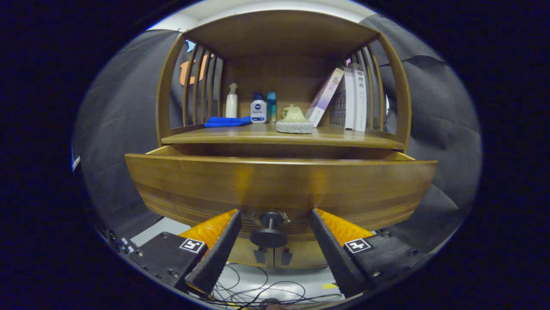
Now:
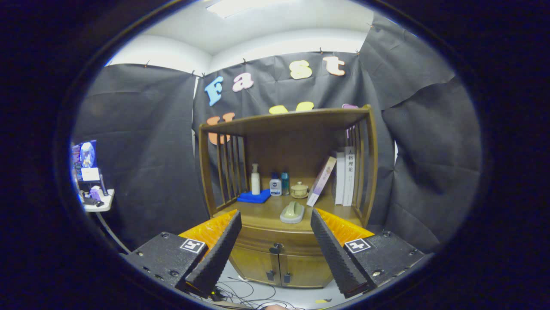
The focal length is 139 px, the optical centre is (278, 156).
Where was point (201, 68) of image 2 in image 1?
[187, 26]
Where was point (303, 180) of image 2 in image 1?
[295, 103]
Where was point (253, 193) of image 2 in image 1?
[228, 116]
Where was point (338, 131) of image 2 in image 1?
[337, 61]
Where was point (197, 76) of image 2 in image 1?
[183, 31]
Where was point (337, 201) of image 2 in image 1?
[346, 125]
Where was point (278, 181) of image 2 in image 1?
[263, 102]
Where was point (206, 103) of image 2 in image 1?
[186, 50]
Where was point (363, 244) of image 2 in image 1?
on the gripper
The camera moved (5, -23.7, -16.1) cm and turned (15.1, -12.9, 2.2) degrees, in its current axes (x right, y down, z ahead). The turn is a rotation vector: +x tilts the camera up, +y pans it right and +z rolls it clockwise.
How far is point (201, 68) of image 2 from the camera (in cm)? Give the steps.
Same point in image 1: (187, 26)
Lens distortion: too large to triangulate
Estimated depth ≈ 125.5 cm
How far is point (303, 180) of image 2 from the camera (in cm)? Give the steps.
Same point in image 1: (295, 103)
Lens distortion: too large to triangulate
Estimated depth ≈ 69.8 cm
